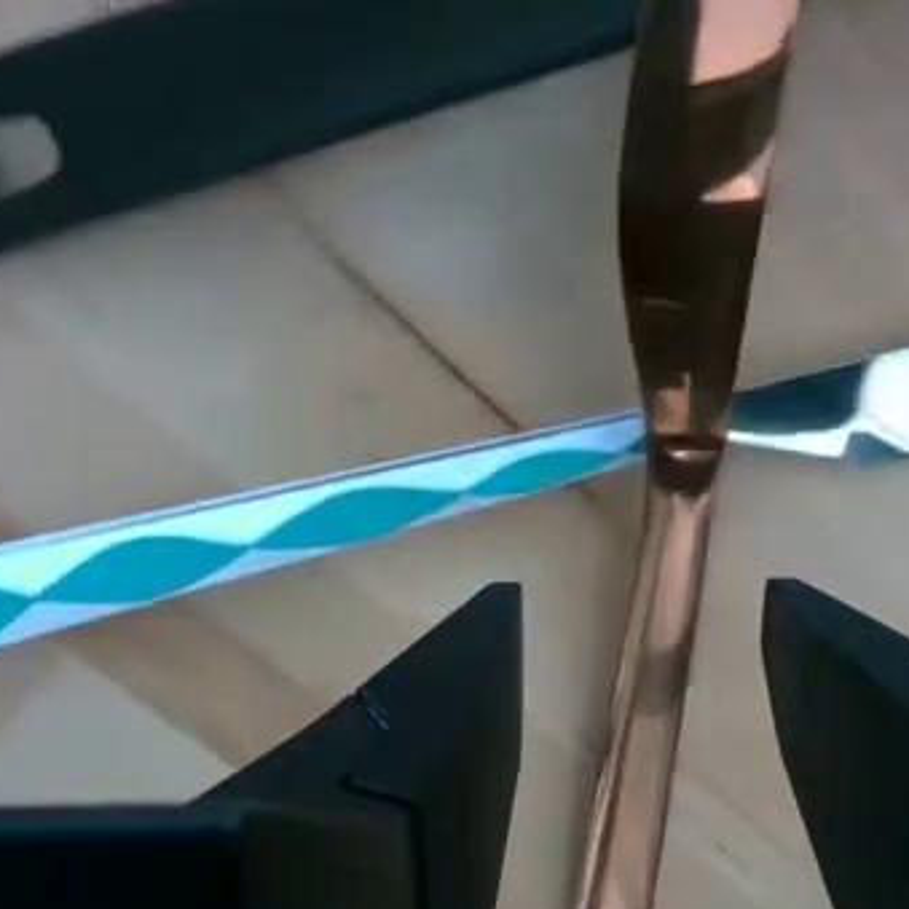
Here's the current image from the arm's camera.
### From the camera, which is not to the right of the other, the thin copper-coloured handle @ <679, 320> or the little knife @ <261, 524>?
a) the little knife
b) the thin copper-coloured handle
a)

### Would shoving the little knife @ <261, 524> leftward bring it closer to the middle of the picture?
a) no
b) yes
a)

